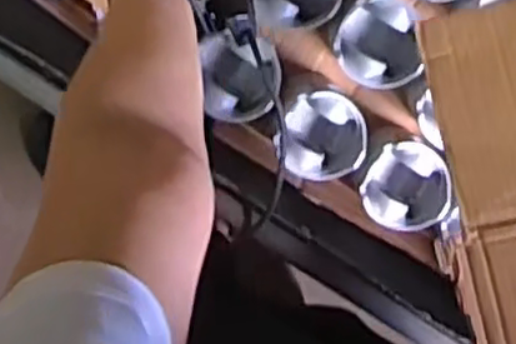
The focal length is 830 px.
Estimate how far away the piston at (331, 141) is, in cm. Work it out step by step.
Edge pixels: (324, 89), (324, 182)
Physical size ≈ 9.8 cm
Apparent size = 182 - 89 = 93 px
Distance from the camera = focal length * physical size / apparent size = 830 * 9.8 / 93 = 87.5 cm
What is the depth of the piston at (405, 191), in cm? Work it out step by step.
Edge pixels: (358, 187), (452, 187)
Physical size ≈ 10.0 cm
Apparent size = 452 - 358 = 94 px
Distance from the camera = focal length * physical size / apparent size = 830 * 10.0 / 94 = 88.3 cm
